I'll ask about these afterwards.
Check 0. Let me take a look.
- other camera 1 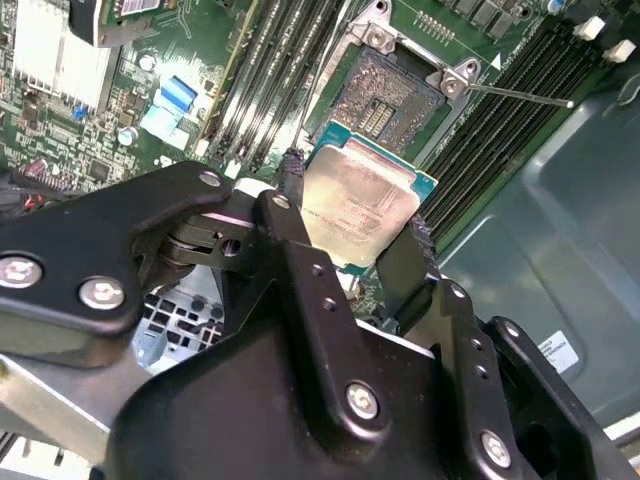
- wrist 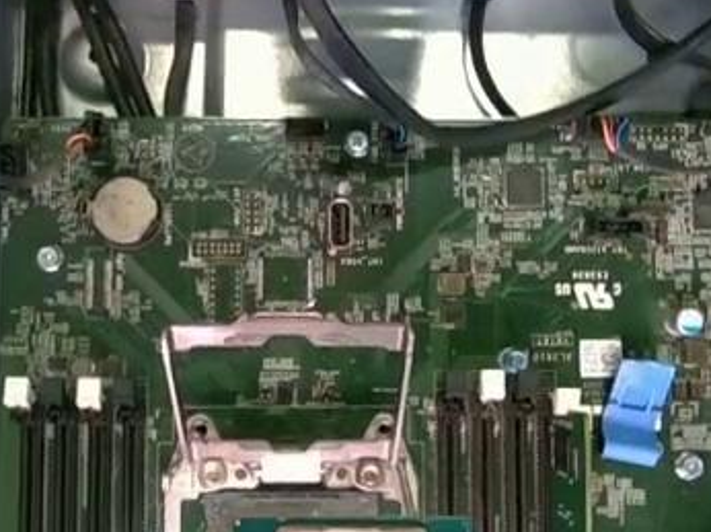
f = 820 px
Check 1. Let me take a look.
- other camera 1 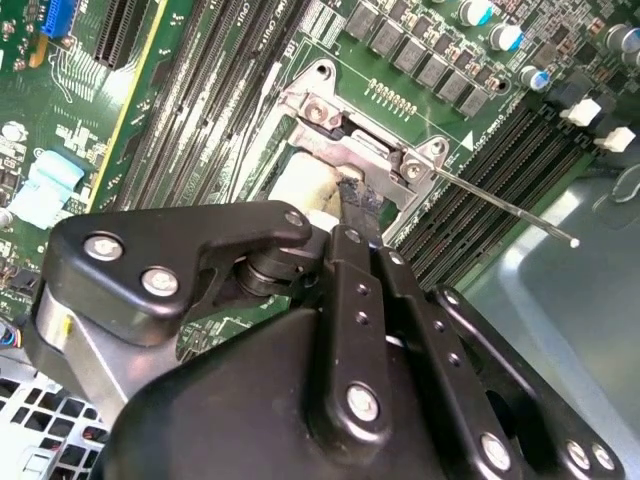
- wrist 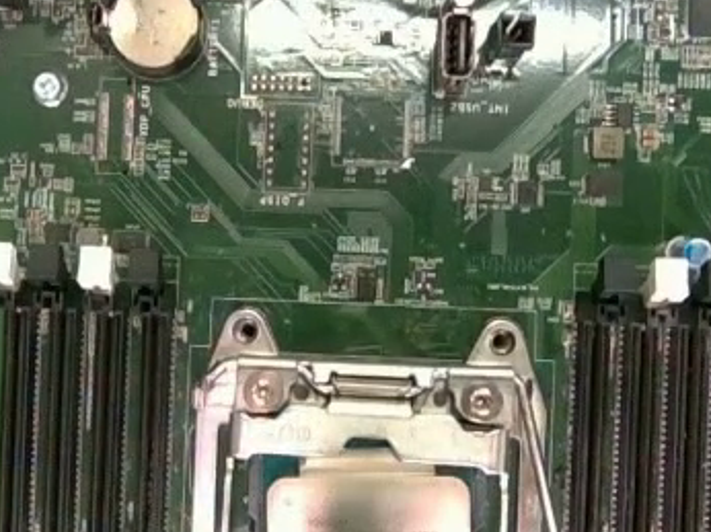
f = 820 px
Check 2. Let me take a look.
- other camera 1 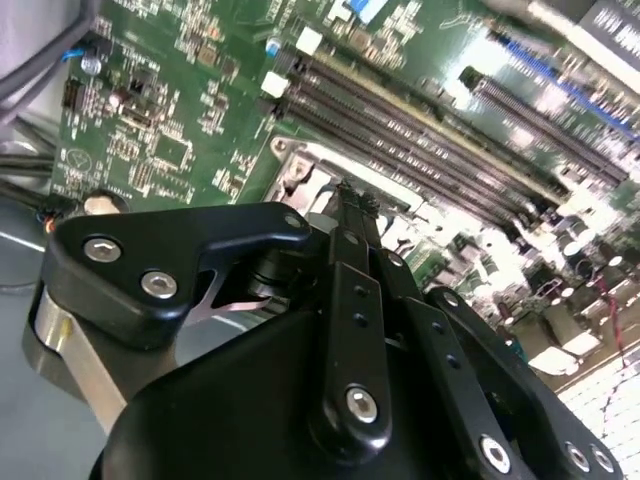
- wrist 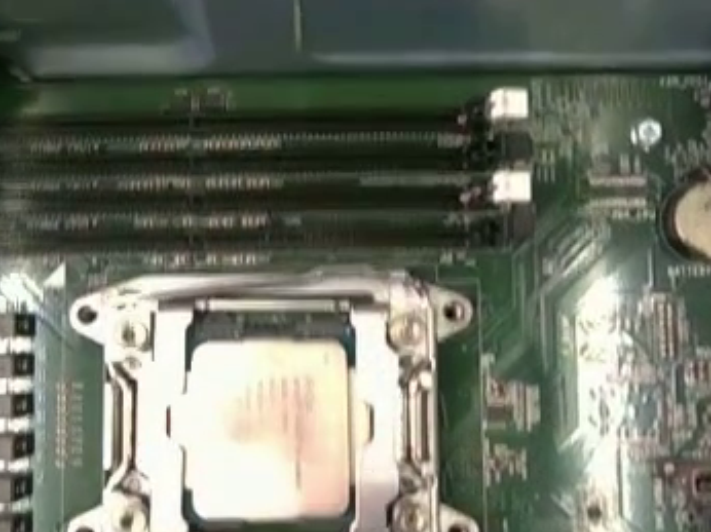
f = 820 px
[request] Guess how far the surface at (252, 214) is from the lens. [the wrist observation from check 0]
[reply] The depth of the surface at (252, 214) is 9.9 inches.
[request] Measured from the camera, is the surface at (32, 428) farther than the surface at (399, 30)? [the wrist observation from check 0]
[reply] no
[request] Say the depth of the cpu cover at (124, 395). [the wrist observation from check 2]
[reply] The cpu cover at (124, 395) lies at roughly 7.9 inches from the camera.
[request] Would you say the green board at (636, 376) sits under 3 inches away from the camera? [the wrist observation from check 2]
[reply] no
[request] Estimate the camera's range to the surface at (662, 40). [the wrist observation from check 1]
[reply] The range from the camera to the surface at (662, 40) is 7.2 inches.
